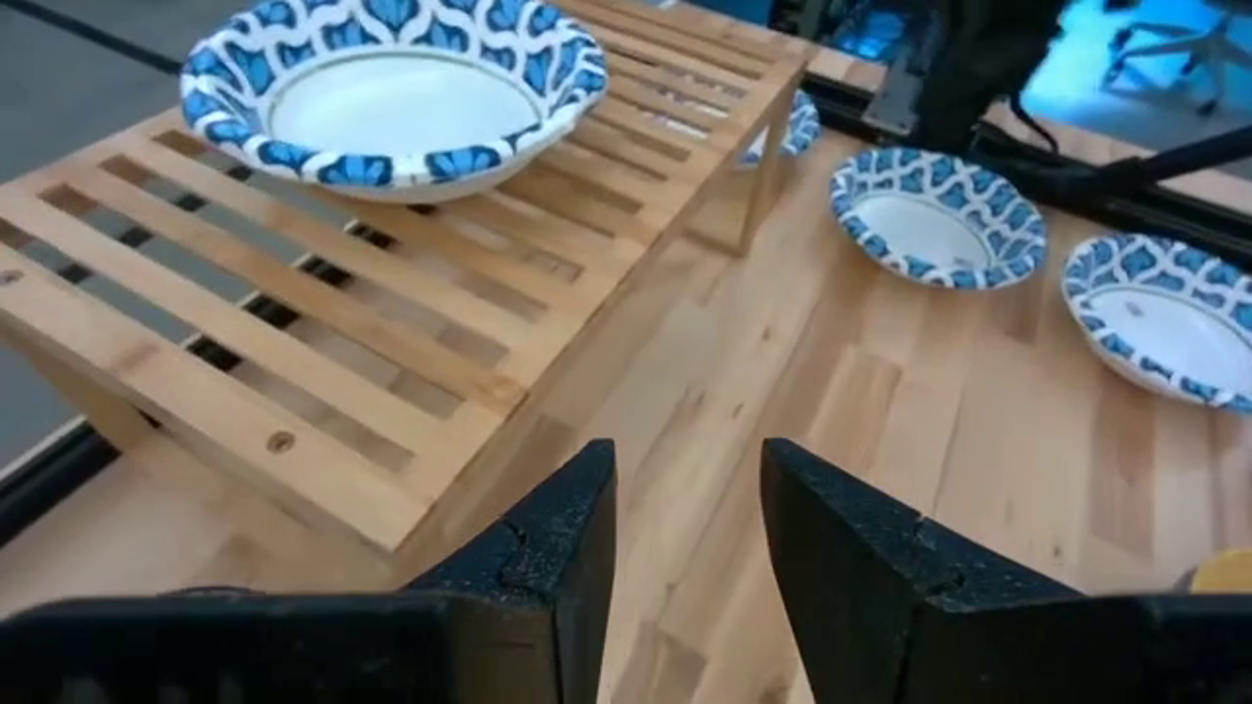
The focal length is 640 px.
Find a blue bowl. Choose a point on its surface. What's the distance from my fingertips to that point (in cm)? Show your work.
Where the fingertips would meet: at (690, 468), depth ≈ 11.0 cm
Blue bowl: at (936, 216), depth ≈ 64.7 cm
Forward = object depth − fingertip depth = 64.7 − 11.0 = 53.7 cm
Right of the fingertips ≈ 30.3 cm
Down from the fingertips ≈ -16.4 cm
Straight-line distance = √(forward² + right² + down²) = √(53.7² + 30.3² + (-16.4)²) = 63.8 cm
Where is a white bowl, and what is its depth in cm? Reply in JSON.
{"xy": [394, 100], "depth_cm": 33.3}
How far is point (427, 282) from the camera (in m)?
0.263
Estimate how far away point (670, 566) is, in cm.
38.0
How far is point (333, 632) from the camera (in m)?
0.035
